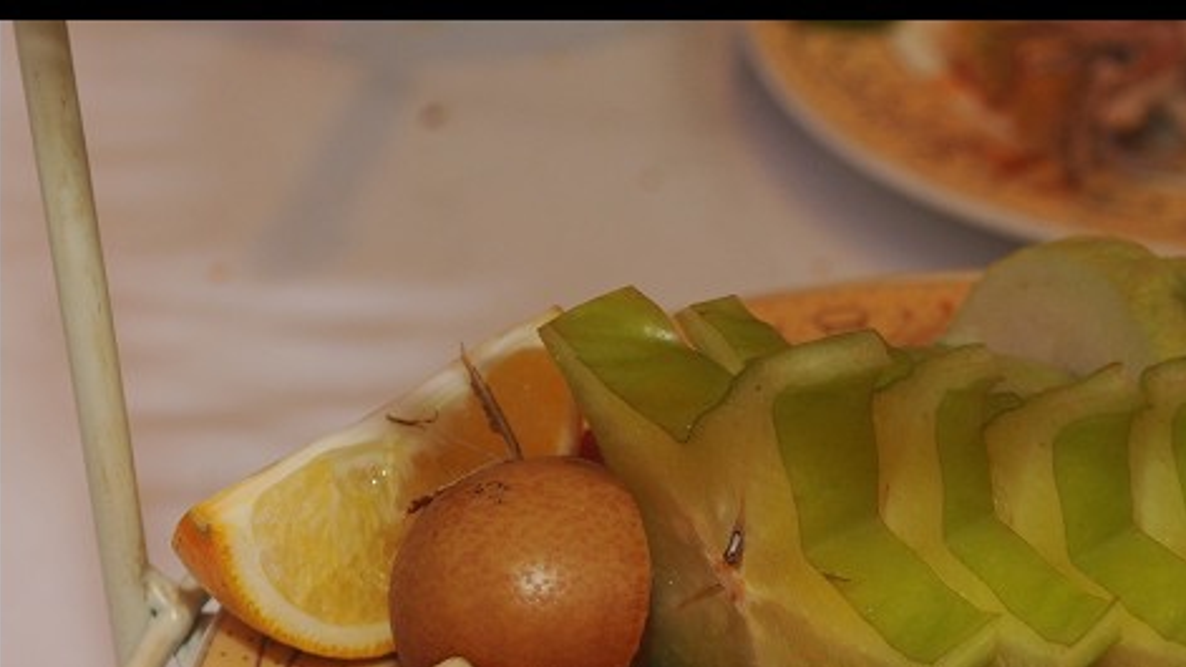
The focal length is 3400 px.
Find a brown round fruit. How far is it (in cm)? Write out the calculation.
Pixel: (525, 575)
Edge pixels: (389, 592), (648, 560)
Size in the image = sqrt((648 - 389)^2 + (592 - 560)^2) = 261 px
True size ≈ 4.1 cm
Depth = focal length * true size / size in the image = 3400 * 4.1 / 261 = 53.4 cm
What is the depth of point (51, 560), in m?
0.68
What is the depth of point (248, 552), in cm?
55.1
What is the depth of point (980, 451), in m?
0.52
